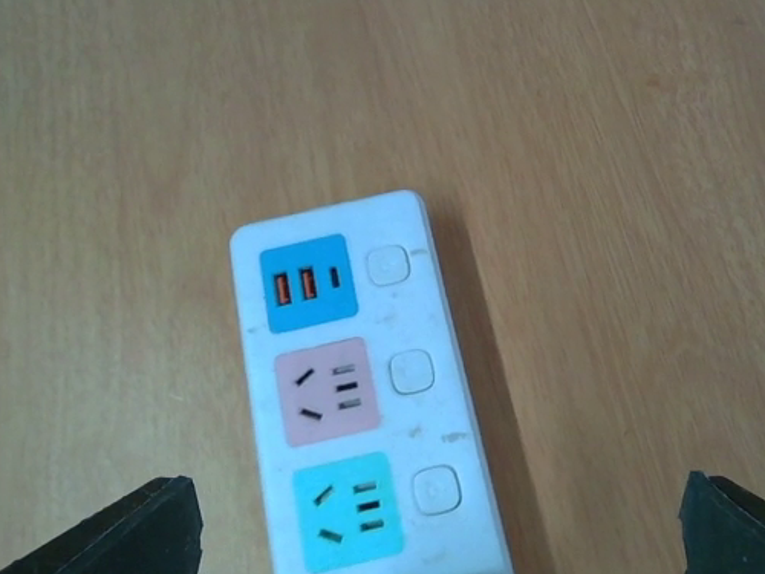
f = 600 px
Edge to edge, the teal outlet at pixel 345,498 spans 3.3 centimeters.
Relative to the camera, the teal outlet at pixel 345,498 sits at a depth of 20.5 centimeters.
